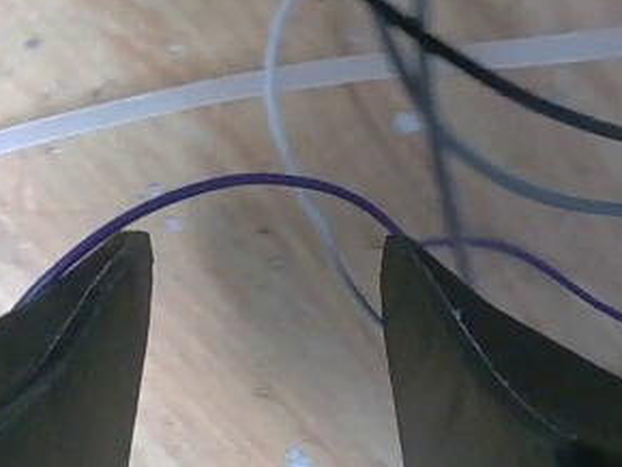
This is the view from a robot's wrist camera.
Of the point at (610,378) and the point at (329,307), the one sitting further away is the point at (329,307).
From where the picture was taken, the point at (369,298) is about 7.5 in away.
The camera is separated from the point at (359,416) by 7.7 in.
